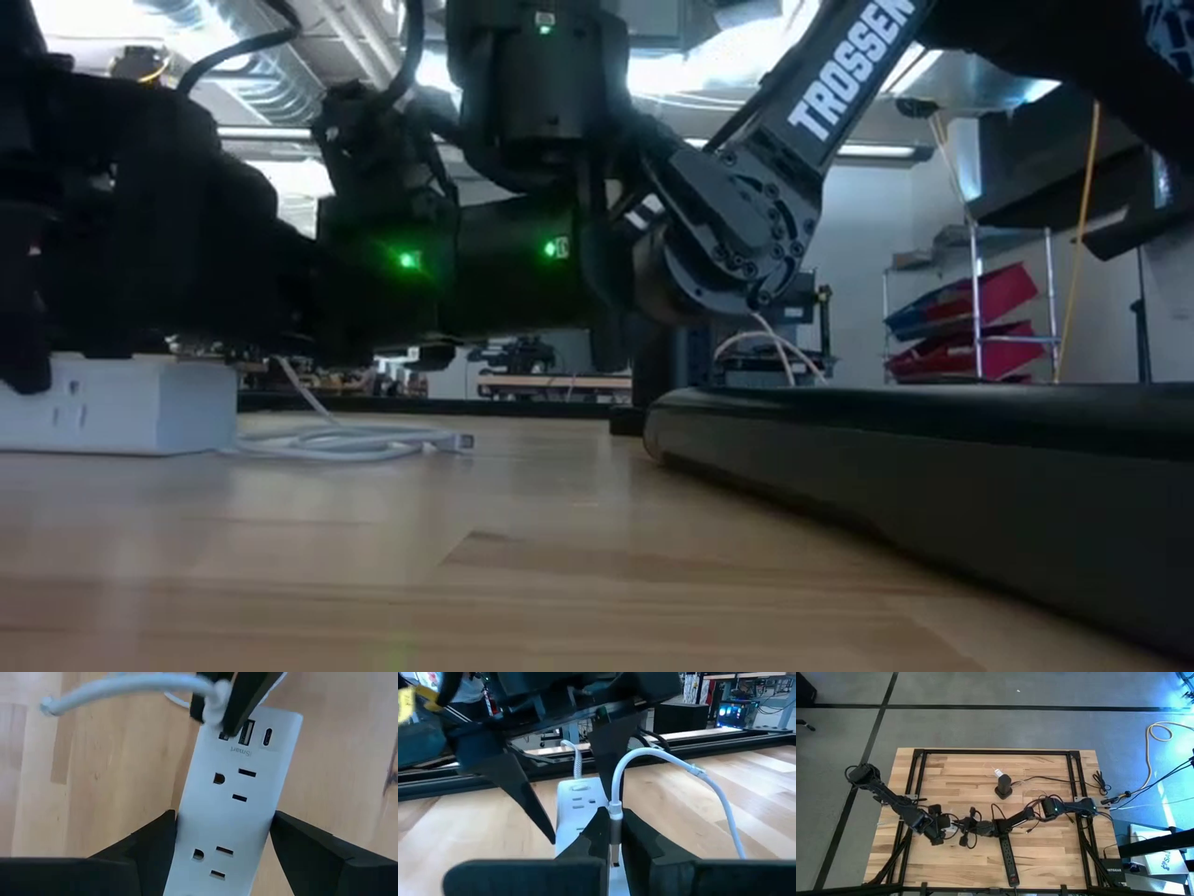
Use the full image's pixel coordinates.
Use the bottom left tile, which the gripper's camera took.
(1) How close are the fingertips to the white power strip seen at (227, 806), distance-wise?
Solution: The white power strip seen at (227, 806) is 1.7 centimetres away.
